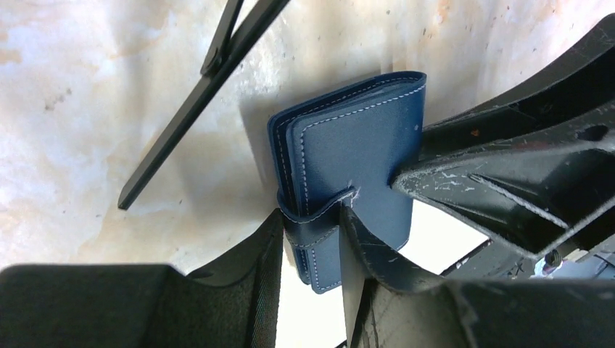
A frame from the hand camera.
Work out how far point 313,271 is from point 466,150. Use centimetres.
~9.4 centimetres
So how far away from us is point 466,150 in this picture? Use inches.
~5.6 inches
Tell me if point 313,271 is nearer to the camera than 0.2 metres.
yes
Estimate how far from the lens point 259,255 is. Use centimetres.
~8.9 centimetres
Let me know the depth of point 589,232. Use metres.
~0.147 metres
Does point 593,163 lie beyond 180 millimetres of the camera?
no
